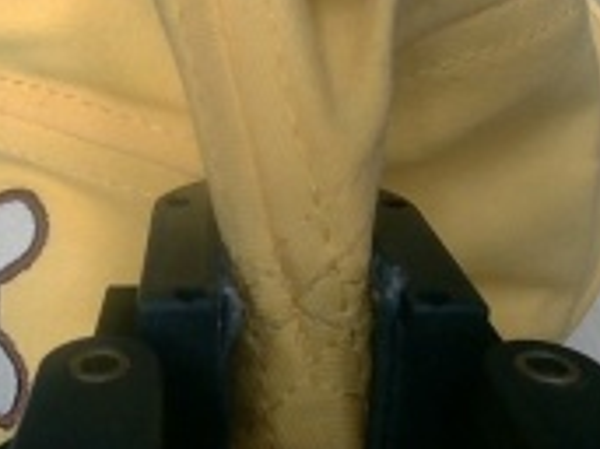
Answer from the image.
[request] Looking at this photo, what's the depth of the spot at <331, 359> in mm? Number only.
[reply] 89
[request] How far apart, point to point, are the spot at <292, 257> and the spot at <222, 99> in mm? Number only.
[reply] 20
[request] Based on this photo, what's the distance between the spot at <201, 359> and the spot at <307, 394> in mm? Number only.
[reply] 17
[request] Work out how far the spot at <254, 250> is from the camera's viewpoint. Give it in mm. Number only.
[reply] 87
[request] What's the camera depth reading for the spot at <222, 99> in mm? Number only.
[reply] 85
